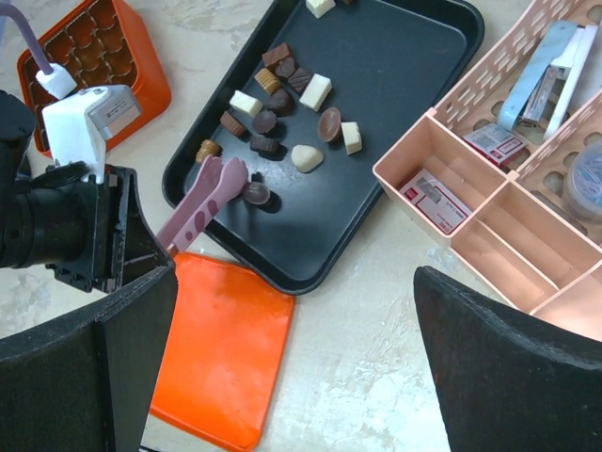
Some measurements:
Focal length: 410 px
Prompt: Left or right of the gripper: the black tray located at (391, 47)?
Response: Right

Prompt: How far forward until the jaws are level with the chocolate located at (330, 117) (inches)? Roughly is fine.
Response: Approx. 11 in

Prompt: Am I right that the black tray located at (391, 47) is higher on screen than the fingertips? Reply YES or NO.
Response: YES

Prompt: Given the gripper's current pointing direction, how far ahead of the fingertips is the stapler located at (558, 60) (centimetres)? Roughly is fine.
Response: Approx. 26 cm

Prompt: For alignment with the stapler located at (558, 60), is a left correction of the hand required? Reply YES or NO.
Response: NO

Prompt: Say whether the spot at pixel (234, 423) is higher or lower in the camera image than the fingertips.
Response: Lower

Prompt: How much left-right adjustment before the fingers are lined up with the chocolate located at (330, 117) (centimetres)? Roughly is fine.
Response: 4 cm right

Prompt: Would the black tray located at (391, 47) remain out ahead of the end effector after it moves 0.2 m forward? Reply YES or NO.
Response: YES

